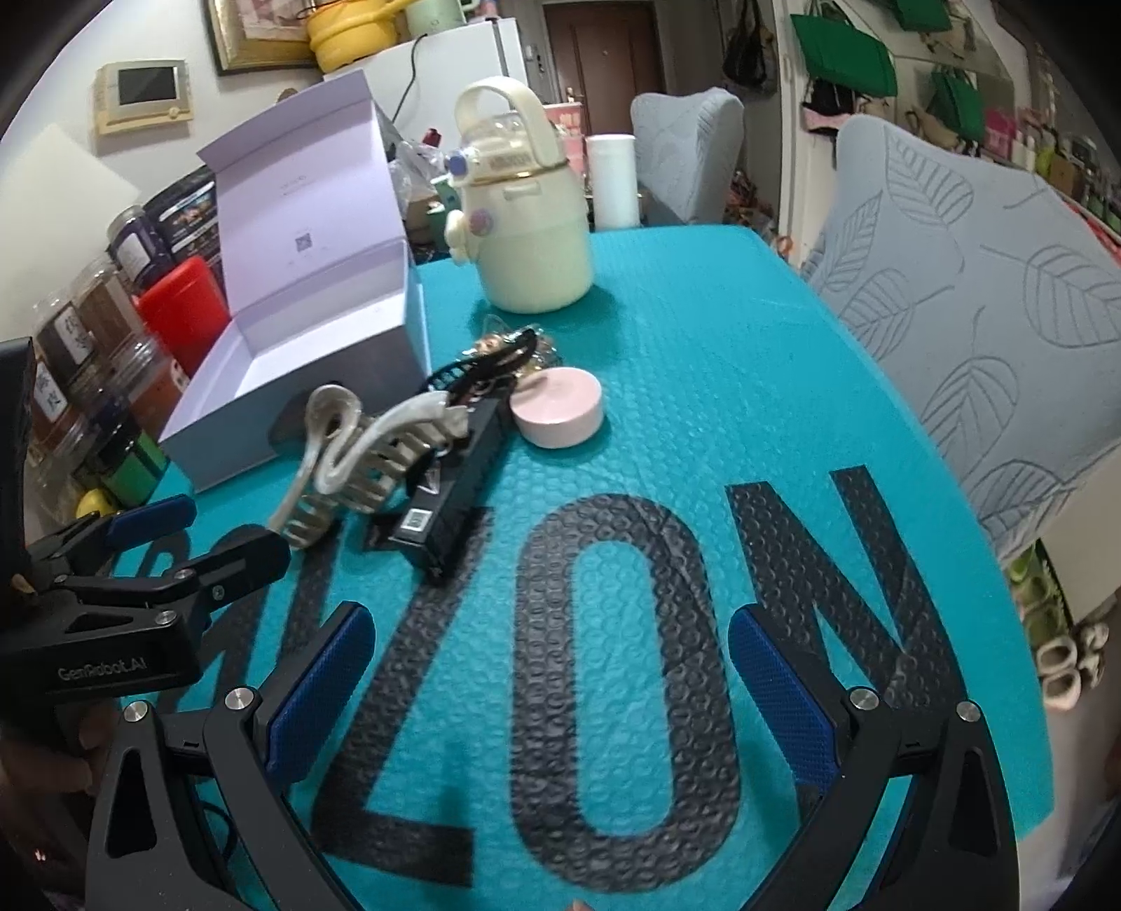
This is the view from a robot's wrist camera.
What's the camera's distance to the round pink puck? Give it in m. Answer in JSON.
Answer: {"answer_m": 0.220}
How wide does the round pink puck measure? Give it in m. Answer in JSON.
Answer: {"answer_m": 0.047}
